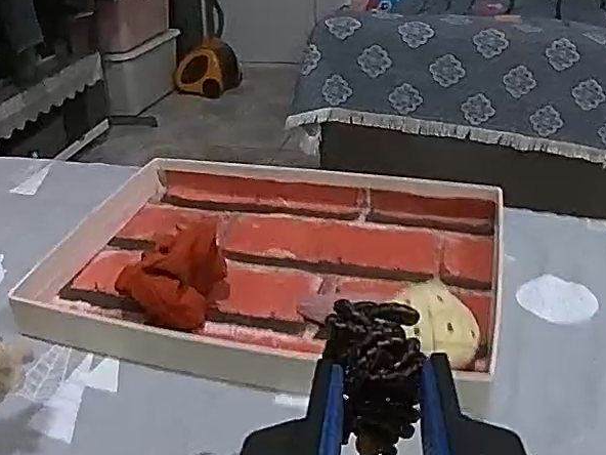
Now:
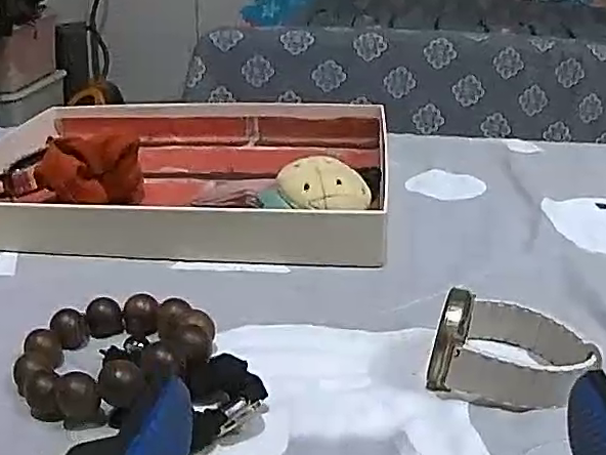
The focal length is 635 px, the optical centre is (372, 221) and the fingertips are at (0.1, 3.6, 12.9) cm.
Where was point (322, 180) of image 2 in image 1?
[433, 325]
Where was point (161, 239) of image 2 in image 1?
[263, 371]
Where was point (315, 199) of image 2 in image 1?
[422, 345]
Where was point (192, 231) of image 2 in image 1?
[295, 369]
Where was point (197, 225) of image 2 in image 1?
[299, 366]
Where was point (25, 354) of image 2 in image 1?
out of view
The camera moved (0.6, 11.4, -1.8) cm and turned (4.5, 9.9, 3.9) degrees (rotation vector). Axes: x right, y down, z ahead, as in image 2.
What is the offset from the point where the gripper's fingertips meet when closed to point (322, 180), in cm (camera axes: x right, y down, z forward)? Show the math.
Same point in image 1: (433, 325)
Lens distortion: small
Without the rotation = (433, 325) rotated by (-4.5, -9.9, -3.9) degrees = (332, 376)
Parallax in y = 376 − 180 = 196 px
Pixels from centre = 376 − 221 = 155 px
Depth = (focal length × move down − pixels from centre × move ahead) / parallax = (635 × 11.4 − 155 × (-1.8)) / 196 = (7239 − (-279)) / 196 = 7518 / 196 = 38.4 cm
Right of the camera = (x − centre x) × depth / focal length = (322 − 372) × 38.4 / 635 = -3.0 cm
Down from the camera = (y − centre y) × depth / focal length = (180 − 221) × 38.4 / 635 = -2.5 cm
From the fingertips = (right, down, depth) − fingertips = (-3.0, -2.5, 38.4) − (0.1, 3.6, 12.9) = (-3.1, -6.1, 25.5) cm
Would closing now pinch that exact spot? no
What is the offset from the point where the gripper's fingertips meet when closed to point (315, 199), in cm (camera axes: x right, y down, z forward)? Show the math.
Same point in image 1: (422, 345)
Lens distortion: small
Without the rotation = (422, 345) rotated by (-4.5, -9.9, -3.9) degrees = (322, 398)
Parallax in y = 398 − 199 = 199 px
Pixels from centre = 398 − 221 = 177 px
Depth = (focal length × move down − pixels from centre × move ahead) / parallax = (635 × 11.4 − 177 × (-1.8)) / 199 = (7239 − (-318.6)) / 199 = 7557.6 / 199 = 38.0 cm
Right of the camera = (x − centre x) × depth / focal length = (315 − 372) × 38.0 / 635 = -3.4 cm
Down from the camera = (y − centre y) × depth / focal length = (199 − 221) × 38.0 / 635 = -1.3 cm
From the fingertips = (right, down, depth) − fingertips = (-3.4, -1.3, 38.0) − (0.1, 3.6, 12.9) = (-3.5, -4.9, 25.1) cm
Would closing now pinch that exact spot? no
